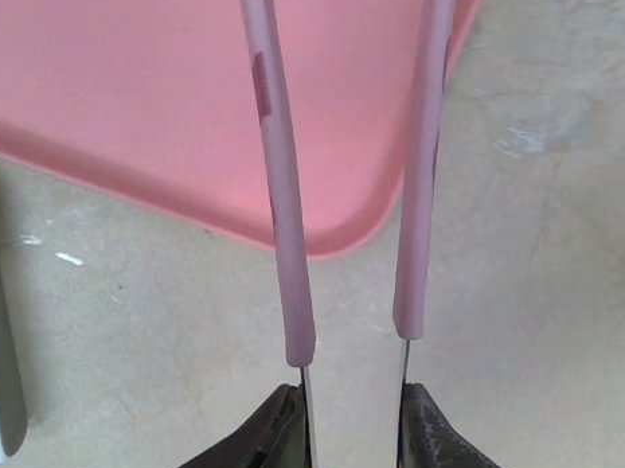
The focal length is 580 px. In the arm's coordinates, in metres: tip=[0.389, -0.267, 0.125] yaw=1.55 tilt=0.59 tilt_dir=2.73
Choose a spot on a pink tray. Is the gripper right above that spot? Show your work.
Pink tray: at (74, 70)
Where the gripper would land: (304, 285)
Offset right in the image: about -0.079 m
Offset up in the image: about 0.084 m
Image right, in the arm's axes = (cos(yaw), sin(yaw)) = (cos(1.55), sin(1.55)) = (0.021, 1.000)
Image up, in the arm's axes = (-sin(yaw), cos(yaw)) = (-1.000, 0.021)
Move = offset right * image right + offset up * image up = -0.079 * (0.021, 1.000) + 0.084 * (-1.000, 0.021) = (-0.086, -0.077) m
New position = tip + move = (0.389, -0.267) + (-0.086, -0.077) = (0.303, -0.344) m
Length of the move = sqrt((-0.086)^2 + (-0.077)^2) = 0.115 m
Lined up (within 0.02 m)? 0.115 >= 0.02, so no
